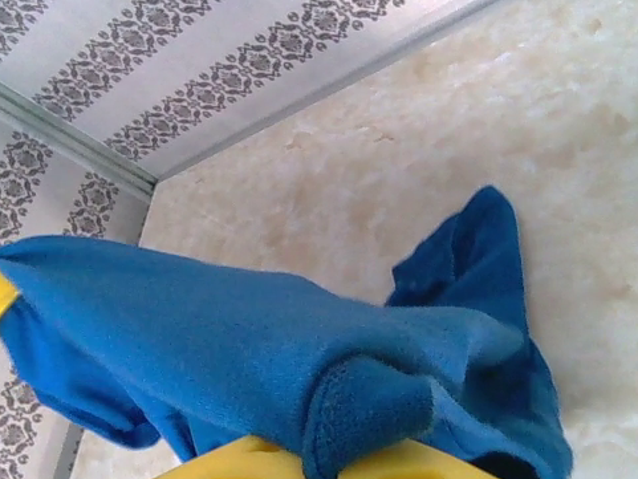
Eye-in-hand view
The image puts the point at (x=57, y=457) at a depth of 0.787 m.
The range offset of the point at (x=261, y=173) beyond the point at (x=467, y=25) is 0.146 m.
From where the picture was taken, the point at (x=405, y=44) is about 0.659 m away.
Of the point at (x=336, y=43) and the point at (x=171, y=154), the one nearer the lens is the point at (x=336, y=43).
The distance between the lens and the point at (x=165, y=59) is 0.748 m.
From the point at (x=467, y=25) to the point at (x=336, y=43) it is 0.175 m.
